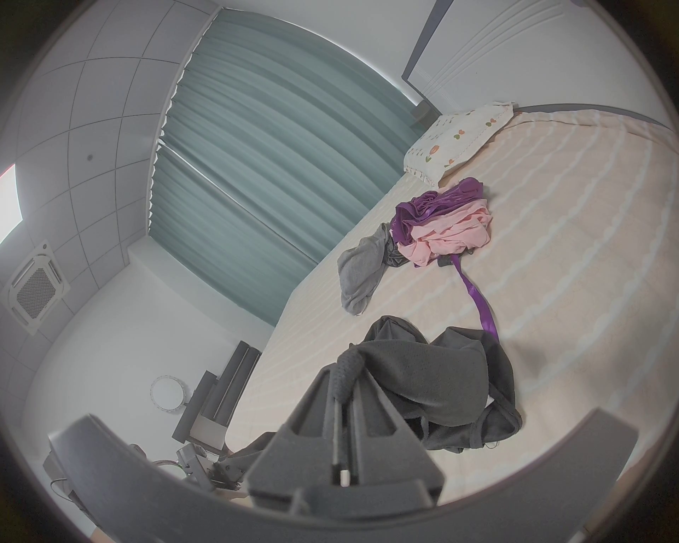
[INFO] pixel [457, 198] camera distance: 0.33m
[INFO] pixel [342, 203] depth value: 1.60m
[INFO] greater camera distance (pixel [248, 258], pixel [439, 218]): pixel [248, 258]
[INFO] Euclidean pixel [225, 212]–pixel [439, 218]: 2.13m
[INFO] distance from camera to pixel [225, 212]: 1.79m
[INFO] depth at pixel [388, 295]: 0.48m
[INFO] pixel [226, 165] camera depth: 1.49m
